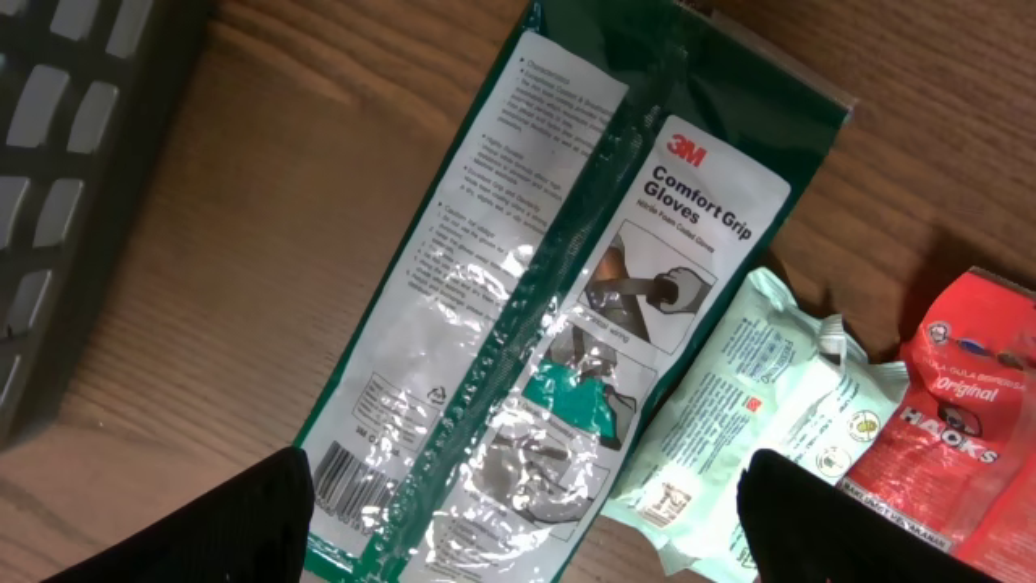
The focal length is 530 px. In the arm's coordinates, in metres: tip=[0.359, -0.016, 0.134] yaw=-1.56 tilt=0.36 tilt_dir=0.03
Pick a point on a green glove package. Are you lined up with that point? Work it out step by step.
Green glove package: pixel (645, 138)
Going straight down, the gripper lands at: (522, 342)
Error right in the image ≈ 0.048 m
Error up in the image ≈ 0.083 m
Image right, in the arm's axes = (cos(yaw), sin(yaw)) = (cos(-1.56), sin(-1.56)) = (0.011, -1.000)
Image up, in the arm's axes = (-sin(yaw), cos(yaw)) = (1.000, 0.011)
Move = error right × image right + error up × image up = 0.048 × (0.011, -1.000) + 0.083 × (1.000, 0.011) = (0.084, -0.047) m
Target = tip + move = (0.359, -0.016) + (0.084, -0.047) = (0.443, -0.063) m
Length of the move = √(0.084² + (-0.047)²) = 0.096 m
Lined up (within 0.02 m)? 0.096 ≥ 0.02, so no
